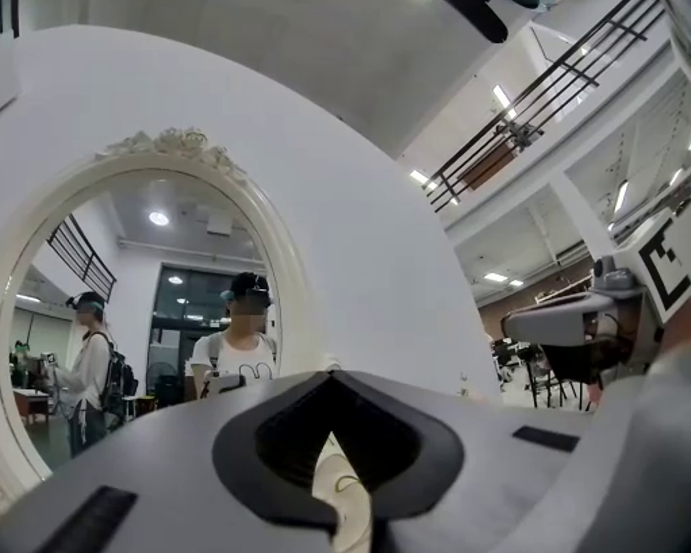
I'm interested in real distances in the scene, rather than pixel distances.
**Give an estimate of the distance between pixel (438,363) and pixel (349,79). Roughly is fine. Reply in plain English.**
16 ft

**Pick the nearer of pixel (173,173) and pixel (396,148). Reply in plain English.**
That would be pixel (173,173).

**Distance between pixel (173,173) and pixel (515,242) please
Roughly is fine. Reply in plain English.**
That's roughly 15 ft.

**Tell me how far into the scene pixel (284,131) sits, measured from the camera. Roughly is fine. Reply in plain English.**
It's about 2 ft away.

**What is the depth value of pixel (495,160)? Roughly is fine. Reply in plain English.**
Looks like 8 ft.

